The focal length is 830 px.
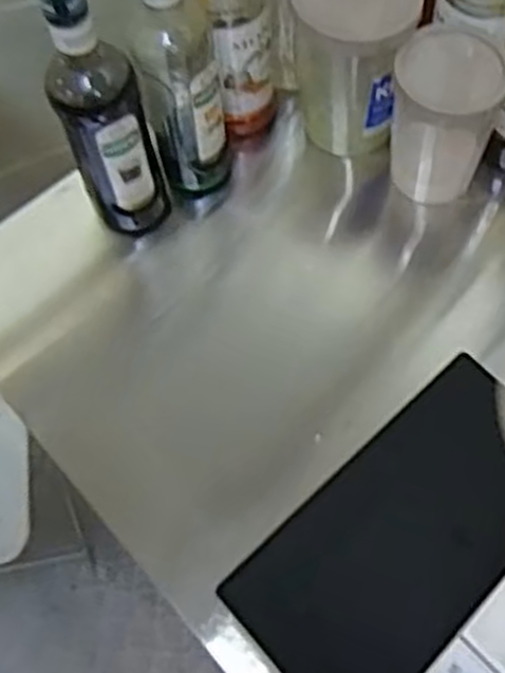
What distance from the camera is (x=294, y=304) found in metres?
1.209

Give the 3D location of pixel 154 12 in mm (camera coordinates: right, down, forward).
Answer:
(-79, -263, 658)

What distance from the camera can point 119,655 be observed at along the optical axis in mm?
1458

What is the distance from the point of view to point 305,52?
76.4 centimetres

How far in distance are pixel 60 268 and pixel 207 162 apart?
19.2cm

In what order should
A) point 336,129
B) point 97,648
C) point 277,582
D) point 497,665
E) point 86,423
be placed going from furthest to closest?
point 97,648 → point 86,423 → point 336,129 → point 277,582 → point 497,665

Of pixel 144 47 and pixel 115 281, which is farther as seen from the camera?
pixel 115 281

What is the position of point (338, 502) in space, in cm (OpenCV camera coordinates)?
(7.4, 13.9, 72.5)

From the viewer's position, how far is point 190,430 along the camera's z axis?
1.074 m

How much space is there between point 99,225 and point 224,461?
1.200ft

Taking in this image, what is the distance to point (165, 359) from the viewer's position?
103.5 centimetres

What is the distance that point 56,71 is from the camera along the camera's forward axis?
0.662 m

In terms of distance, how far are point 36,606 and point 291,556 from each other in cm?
90.8

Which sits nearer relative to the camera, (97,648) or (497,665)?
(497,665)

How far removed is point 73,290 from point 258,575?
0.356 m

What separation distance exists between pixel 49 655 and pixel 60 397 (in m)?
0.742

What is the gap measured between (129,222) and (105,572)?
2.789 feet

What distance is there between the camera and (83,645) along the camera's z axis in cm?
146.6

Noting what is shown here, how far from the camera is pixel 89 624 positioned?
147.2 centimetres

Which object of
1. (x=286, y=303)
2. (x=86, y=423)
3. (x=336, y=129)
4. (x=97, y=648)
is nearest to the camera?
(x=336, y=129)

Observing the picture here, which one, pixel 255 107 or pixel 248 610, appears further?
pixel 255 107

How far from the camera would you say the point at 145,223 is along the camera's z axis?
829 millimetres

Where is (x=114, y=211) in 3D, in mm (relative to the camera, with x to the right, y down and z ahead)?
(-132, -122, 807)
